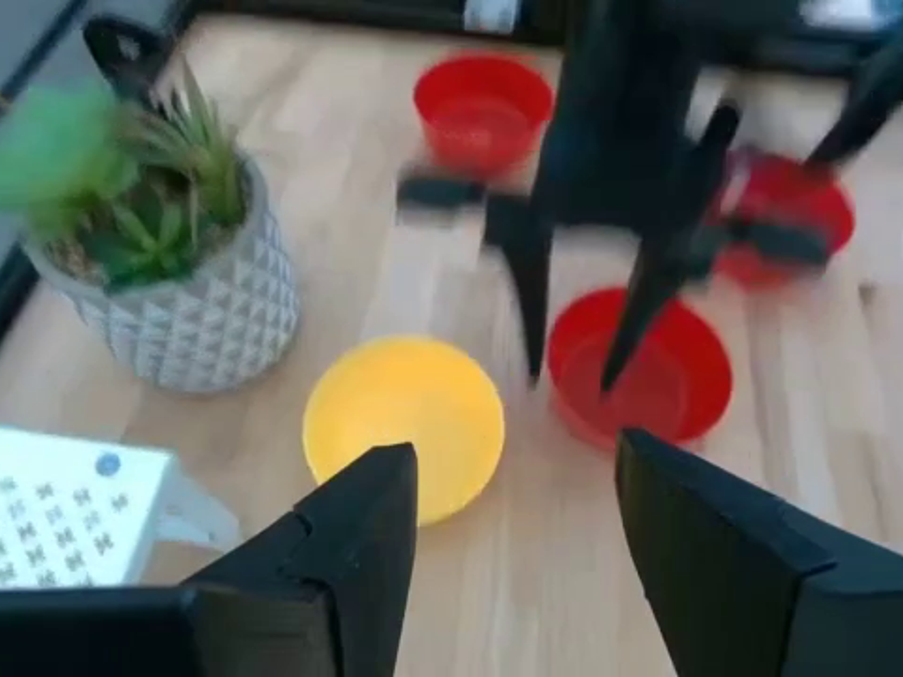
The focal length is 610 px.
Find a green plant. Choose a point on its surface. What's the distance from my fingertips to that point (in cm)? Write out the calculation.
Where the fingertips would meet: at (511, 451), depth ≈ 11.0 cm
Green plant: at (113, 170), depth ≈ 30.7 cm
Forward = object depth - fingertip depth = 30.7 - 11.0 = 19.7 cm
Right of the fingertips ≈ -18.3 cm
Down from the fingertips ≈ -10.8 cm
Distance = √(forward² + right² + down²) = √(19.7² + (-18.3)² + (-10.8)²) = 29.0 cm
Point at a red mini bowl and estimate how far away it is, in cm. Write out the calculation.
Pixel: (668, 397)
Edge pixels: (552, 378), (725, 354)
Size in the image = √((725 - 552)² + (378 - 354)²) = 175 px
Physical size ≈ 11.5 cm
Distance = focal length × physical size / size in the image = 610 × 11.5 / 175 = 40.1 cm
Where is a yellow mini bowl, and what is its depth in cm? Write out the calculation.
Pixel: (405, 392)
Edge pixels: (316, 385), (497, 460)
Size in the image = √((497 - 316)² + (460 - 385)²) = 196 px
Physical size ≈ 12.0 cm
Distance = focal length × physical size / size in the image = 610 × 12.0 / 196 = 37.3 cm
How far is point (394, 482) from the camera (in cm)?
8.5
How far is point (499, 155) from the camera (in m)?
0.512
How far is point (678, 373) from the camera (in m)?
0.430
